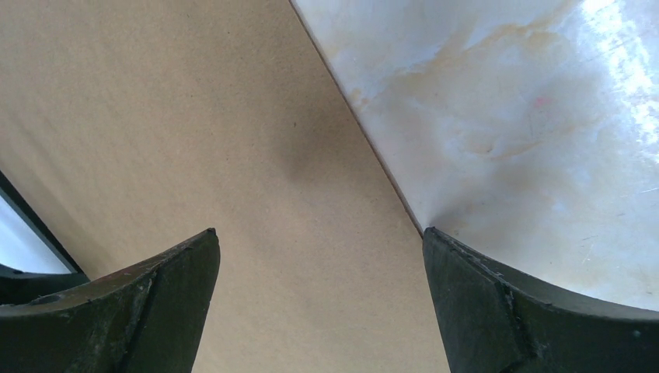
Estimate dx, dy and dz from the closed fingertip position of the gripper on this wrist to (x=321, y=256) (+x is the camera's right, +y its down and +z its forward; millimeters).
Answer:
(-1, 17, 36)

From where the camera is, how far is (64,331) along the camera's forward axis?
0.197 ft

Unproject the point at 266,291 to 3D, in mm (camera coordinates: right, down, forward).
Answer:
(-42, 68, 222)

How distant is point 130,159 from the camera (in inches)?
8.79

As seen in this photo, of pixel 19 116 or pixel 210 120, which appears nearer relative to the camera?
pixel 210 120

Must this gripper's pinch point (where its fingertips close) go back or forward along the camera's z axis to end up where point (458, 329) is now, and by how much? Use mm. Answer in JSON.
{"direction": "back", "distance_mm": 39}

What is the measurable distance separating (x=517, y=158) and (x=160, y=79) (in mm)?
175

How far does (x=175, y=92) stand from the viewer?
178 mm

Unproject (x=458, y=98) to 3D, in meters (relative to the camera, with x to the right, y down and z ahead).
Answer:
(0.046, -0.032, 0.120)

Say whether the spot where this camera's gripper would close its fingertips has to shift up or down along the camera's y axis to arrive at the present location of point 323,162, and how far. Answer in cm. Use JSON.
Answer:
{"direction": "up", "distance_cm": 3.3}

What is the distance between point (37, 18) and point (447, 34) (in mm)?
237

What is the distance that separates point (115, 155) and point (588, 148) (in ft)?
0.857

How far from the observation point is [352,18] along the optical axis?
0.123 m

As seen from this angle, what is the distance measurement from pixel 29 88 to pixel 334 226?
0.803 ft

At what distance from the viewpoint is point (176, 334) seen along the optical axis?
0.105m

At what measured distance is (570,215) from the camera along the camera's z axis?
0.121 m

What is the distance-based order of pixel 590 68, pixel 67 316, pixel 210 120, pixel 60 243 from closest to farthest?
1. pixel 67 316
2. pixel 590 68
3. pixel 210 120
4. pixel 60 243

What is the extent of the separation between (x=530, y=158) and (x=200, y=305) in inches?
5.17

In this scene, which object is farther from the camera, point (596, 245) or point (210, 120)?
point (210, 120)

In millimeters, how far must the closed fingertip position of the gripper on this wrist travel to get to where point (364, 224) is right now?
25

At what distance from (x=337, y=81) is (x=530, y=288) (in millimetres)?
99

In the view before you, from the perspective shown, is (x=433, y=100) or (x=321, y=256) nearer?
(x=433, y=100)

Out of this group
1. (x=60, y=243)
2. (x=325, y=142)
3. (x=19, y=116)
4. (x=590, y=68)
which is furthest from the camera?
(x=60, y=243)

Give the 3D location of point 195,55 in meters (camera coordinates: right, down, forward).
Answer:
(-0.065, -0.064, 0.161)

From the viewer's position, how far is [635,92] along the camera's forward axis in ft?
0.323

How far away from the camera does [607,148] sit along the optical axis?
0.352 feet

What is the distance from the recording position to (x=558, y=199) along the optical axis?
0.395 feet
